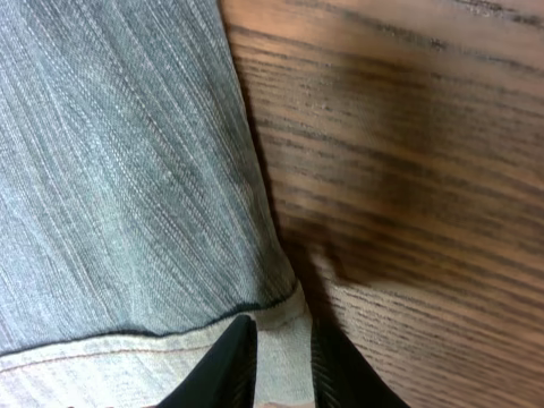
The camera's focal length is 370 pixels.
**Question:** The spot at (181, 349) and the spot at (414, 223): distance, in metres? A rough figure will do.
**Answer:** 0.09 metres

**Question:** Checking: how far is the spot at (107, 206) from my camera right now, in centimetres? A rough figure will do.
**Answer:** 12 centimetres

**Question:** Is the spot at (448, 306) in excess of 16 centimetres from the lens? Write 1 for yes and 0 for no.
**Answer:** 0

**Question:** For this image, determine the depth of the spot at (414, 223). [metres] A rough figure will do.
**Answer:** 0.10 metres

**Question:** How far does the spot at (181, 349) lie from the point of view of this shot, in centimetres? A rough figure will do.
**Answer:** 13 centimetres

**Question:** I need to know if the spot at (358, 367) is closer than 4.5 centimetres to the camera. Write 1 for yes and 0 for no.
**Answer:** 0

